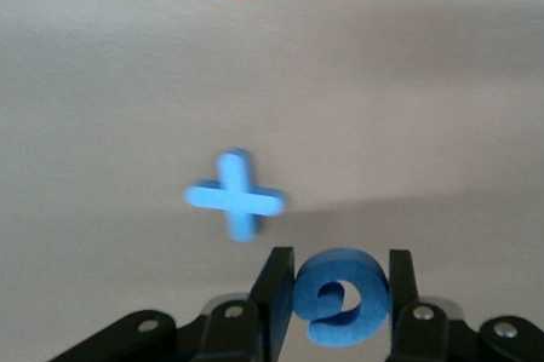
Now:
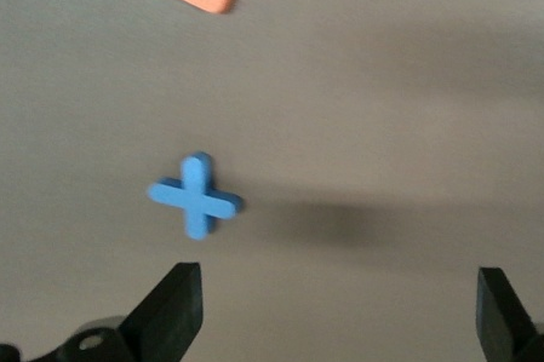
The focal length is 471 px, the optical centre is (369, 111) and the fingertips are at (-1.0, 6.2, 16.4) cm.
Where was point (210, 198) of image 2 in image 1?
[253, 196]
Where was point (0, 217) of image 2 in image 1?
[36, 246]
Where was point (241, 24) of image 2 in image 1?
[265, 6]
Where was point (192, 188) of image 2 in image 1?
[232, 187]
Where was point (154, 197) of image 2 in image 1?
[193, 202]
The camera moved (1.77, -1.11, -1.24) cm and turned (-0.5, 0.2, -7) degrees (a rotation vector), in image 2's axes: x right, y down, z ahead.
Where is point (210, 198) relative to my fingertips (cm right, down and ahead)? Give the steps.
In image 1: (253, 196)
Lens distortion: small
Without the rotation = (253, 196) rotated by (0.5, -0.2, 7) degrees = (242, 177)
Shift in x = 242 - 210 = 32 px
Pixels from centre = 242 - 369 = -127 px
Depth = (focal length * move right - pixels from centre * move ahead) / shift = (471 * 1.77 - (-127) * (-1.24)) / 32 = (833.67 - 157.48) / 32 = 676.19 / 32 = 21.1 cm
Right of the camera = (x - centre x) * depth / focal length = (210 - 369) * 21.1 / 471 = -7.1 cm
Down from the camera = (y - centre y) * depth / focal length = (198 - 111) * 21.1 / 471 = 3.9 cm
From the fingertips = (right, down, depth) - fingertips = (-7.1, 3.9, 21.1) - (-1.0, 6.2, 16.4) = (-6.1, -2.3, 4.7) cm
Between the fingers? no
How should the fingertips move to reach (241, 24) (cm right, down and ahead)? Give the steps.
In image 1: (265, 6)
Lens distortion: small
Without the rotation = (265, 6) rotated by (0.5, -0.2, 7) degrees = (277, -10)
Shift in x = 277 - 241 = 36 px
Pixels from centre = 277 - 369 = -92 px
Depth = (focal length * move right - pixels from centre * move ahead) / shift = (471 * 1.77 - (-92) * (-1.24)) / 36 = (833.67 - 114.08) / 36 = 719.59 / 36 = 20.0 cm
Right of the camera = (x - centre x) * depth / focal length = (241 - 369) * 20.0 / 471 = -5.4 cm
Down from the camera = (y - centre y) * depth / focal length = (24 - 111) * 20.0 / 471 = -3.7 cm
From the fingertips = (right, down, depth) - fingertips = (-5.4, -3.7, 20.0) - (-1.0, 6.2, 16.4) = (-4.4, -9.9, 3.6) cm
Between the fingers? no
